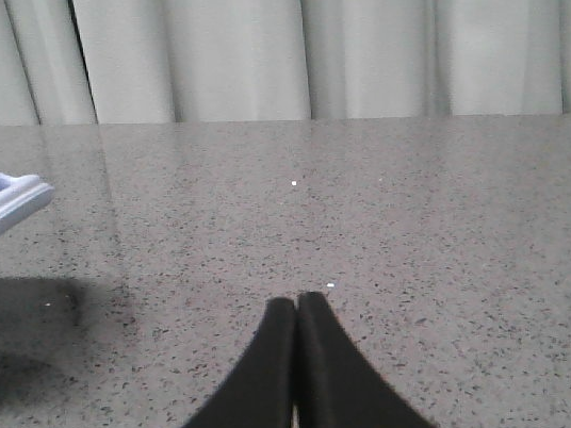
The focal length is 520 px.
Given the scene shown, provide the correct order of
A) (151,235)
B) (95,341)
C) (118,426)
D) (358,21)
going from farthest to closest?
1. (358,21)
2. (151,235)
3. (95,341)
4. (118,426)

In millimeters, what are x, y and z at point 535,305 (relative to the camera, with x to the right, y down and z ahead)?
(128, 47, 268)

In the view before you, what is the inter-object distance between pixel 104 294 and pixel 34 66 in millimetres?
454

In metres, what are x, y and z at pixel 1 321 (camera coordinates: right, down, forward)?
(-0.148, 0.056, 0.281)

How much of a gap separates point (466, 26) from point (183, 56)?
32.9 cm

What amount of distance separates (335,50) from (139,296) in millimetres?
411

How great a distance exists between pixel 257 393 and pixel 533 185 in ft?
1.27

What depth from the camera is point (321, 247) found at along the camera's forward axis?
1.095ft

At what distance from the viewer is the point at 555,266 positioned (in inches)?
11.80

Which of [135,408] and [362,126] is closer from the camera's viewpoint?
[135,408]

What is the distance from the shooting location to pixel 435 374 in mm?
228

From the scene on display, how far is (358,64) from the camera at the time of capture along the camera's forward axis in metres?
0.59

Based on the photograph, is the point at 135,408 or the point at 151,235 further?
the point at 151,235

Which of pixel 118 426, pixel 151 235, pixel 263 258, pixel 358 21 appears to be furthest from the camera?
pixel 358 21

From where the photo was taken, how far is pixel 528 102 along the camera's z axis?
59.1 centimetres

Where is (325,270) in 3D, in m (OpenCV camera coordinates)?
(0.024, 0.034, 0.308)

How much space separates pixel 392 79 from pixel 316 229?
308mm

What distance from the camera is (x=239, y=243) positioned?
34.5 centimetres

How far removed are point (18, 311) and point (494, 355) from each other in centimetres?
24.3

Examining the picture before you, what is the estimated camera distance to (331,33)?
592mm

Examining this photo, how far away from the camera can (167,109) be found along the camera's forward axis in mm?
635

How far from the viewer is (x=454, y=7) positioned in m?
0.57

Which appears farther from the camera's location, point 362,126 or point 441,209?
point 362,126
